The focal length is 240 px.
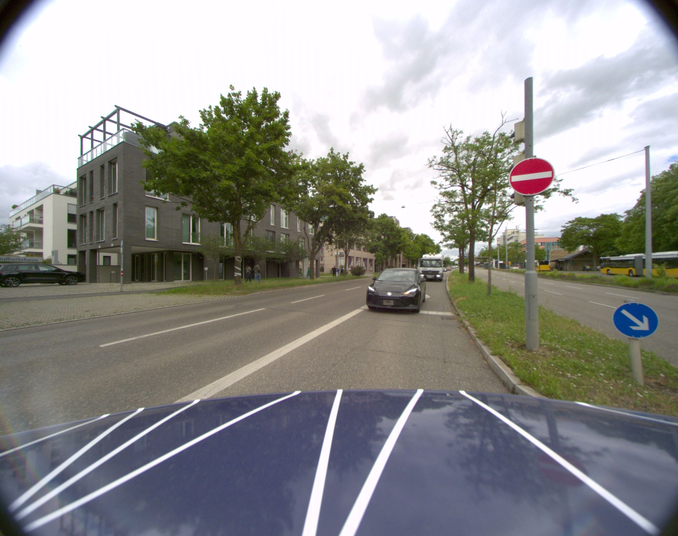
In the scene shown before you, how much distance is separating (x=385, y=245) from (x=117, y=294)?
3911 cm

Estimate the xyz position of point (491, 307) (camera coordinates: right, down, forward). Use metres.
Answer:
(5.50, 1.32, 8.66)

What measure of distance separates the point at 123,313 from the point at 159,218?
1452cm

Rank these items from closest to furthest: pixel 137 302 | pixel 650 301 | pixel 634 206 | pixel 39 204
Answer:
pixel 137 302 → pixel 650 301 → pixel 39 204 → pixel 634 206

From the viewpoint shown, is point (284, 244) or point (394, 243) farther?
point (394, 243)

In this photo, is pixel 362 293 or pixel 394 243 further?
pixel 394 243

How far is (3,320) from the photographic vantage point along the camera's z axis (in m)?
6.92

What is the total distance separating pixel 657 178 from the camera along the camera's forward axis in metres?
36.2

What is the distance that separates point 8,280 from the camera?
15.2 m

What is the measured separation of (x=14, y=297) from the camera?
38.4 feet

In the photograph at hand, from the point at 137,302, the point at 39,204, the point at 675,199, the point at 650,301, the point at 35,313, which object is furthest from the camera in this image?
the point at 39,204

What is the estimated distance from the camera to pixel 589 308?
10.4 metres

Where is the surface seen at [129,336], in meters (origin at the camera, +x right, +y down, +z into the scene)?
(-4.88, 1.52, 5.51)

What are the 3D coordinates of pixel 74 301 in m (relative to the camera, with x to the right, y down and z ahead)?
(-11.83, 1.37, 10.61)

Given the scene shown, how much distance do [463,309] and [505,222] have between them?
423 cm

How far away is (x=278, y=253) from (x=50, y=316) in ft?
67.2

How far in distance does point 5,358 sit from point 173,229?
61.4 feet

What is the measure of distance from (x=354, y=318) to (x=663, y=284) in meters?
21.8

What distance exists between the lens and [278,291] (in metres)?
14.0

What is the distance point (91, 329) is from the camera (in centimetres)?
613

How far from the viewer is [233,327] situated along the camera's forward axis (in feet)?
21.3

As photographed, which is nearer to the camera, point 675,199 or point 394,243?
point 675,199

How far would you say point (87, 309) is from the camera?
874 cm
